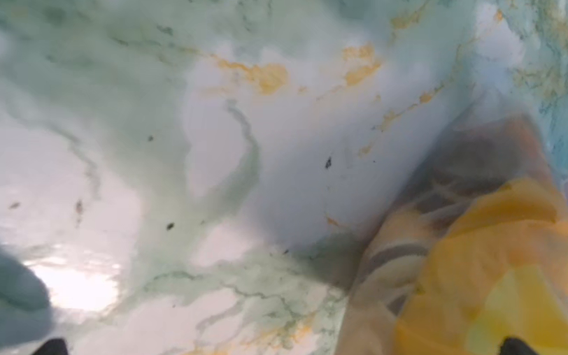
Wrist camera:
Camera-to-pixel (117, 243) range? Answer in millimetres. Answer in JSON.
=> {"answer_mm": 108}
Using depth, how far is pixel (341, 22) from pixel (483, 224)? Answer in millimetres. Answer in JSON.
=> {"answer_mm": 72}
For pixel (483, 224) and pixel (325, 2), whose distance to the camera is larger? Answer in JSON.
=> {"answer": "pixel (483, 224)"}
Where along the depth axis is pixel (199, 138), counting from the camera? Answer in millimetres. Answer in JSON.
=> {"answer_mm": 109}
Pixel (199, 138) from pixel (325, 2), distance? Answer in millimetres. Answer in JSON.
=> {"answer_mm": 45}
